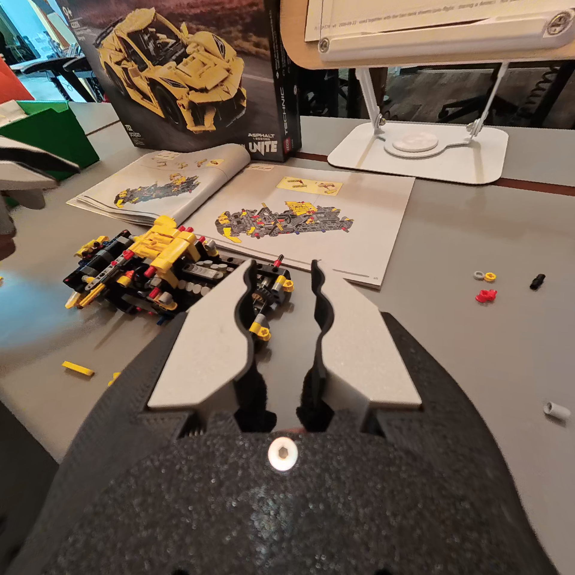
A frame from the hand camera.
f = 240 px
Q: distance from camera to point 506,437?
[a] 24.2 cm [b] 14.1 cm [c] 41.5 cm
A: b
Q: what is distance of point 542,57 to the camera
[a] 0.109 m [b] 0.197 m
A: b
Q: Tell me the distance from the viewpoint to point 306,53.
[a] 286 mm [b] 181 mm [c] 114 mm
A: a
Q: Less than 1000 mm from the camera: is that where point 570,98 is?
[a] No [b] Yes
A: a
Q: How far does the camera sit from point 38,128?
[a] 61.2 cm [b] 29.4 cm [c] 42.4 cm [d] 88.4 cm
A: c
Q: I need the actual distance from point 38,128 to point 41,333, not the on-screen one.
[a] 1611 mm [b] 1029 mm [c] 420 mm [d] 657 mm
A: c
